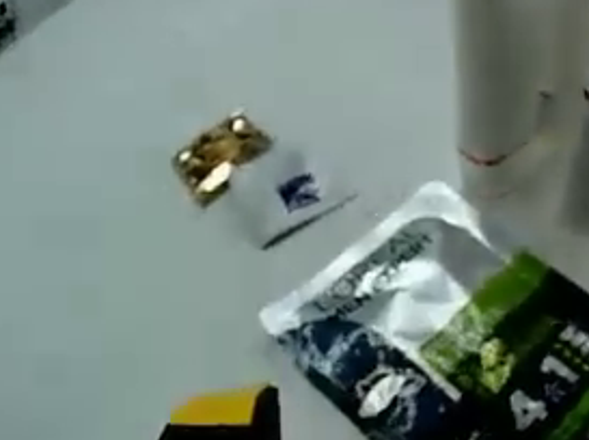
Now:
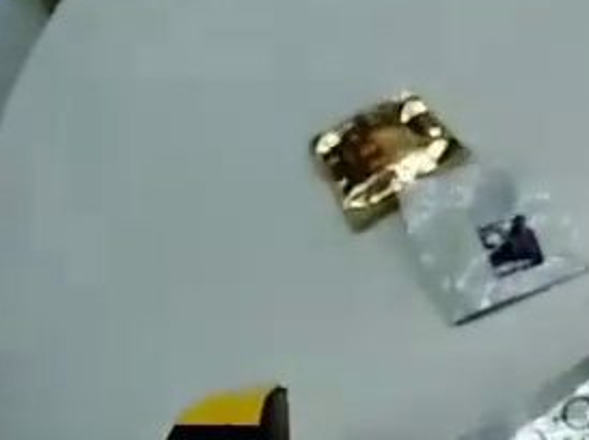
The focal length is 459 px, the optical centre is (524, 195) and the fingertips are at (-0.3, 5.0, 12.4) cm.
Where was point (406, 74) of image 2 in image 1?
[240, 95]
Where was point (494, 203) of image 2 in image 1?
[290, 170]
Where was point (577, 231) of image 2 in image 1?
[344, 176]
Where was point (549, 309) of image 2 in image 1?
[324, 226]
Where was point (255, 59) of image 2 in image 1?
[131, 110]
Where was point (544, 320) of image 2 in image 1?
[321, 234]
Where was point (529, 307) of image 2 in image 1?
[311, 228]
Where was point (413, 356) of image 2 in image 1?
[237, 278]
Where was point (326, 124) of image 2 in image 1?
[183, 144]
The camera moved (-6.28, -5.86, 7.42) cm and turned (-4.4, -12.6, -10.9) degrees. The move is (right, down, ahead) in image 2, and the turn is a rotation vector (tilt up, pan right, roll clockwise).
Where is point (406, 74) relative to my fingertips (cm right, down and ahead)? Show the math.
Same point in image 1: (240, 95)
Lens distortion: too large to triangulate
Depth ≈ 24.3 cm
Right of the camera ≈ -6.5 cm
Down from the camera ≈ -6.7 cm
Offset = (right, down, depth) - fingertips = (-6.5, -6.7, 24.3) - (-0.3, 5.0, 12.4) = (-6.2, -11.7, 11.9) cm
Would the fingertips close on that exact spot? no
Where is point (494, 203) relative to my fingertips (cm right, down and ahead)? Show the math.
Same point in image 1: (290, 170)
Lens distortion: too large to triangulate
Depth ≈ 19.2 cm
Right of the camera = (x - centre x) × depth / focal length = (494 - 524) × 19.2 / 459 = -1.3 cm
Down from the camera = (y - centre y) × depth / focal length = (203 - 195) × 19.2 / 459 = 0.3 cm
Offset = (right, down, depth) - fingertips = (-1.3, 0.3, 19.2) - (-0.3, 5.0, 12.4) = (-1.0, -4.7, 6.8) cm
Would the fingertips close on that exact spot? no
